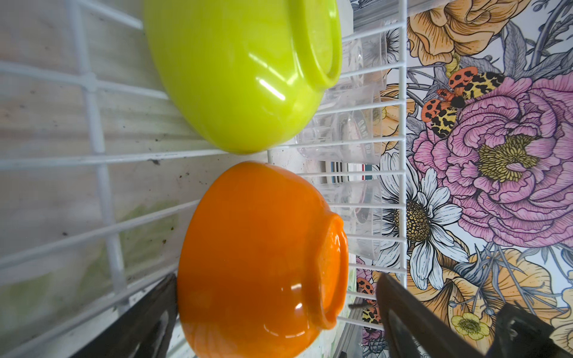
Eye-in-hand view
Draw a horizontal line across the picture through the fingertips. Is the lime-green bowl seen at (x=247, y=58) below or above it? In the picture, the lime-green bowl seen at (x=247, y=58) is above the fingertips.
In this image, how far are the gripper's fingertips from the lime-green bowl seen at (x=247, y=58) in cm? 9.4 centimetres.
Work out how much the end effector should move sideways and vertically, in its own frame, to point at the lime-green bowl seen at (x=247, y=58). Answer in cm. Aligning the claw with the lime-green bowl seen at (x=247, y=58) in the gripper's frame takes 1.1 centimetres left and 8.9 centimetres up.
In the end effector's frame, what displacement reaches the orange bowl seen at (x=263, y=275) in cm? The orange bowl seen at (x=263, y=275) is 0.6 centimetres left, 1.4 centimetres up and 0.4 centimetres back.
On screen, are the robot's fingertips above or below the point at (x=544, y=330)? The robot's fingertips appear above the point at (x=544, y=330) in the image.
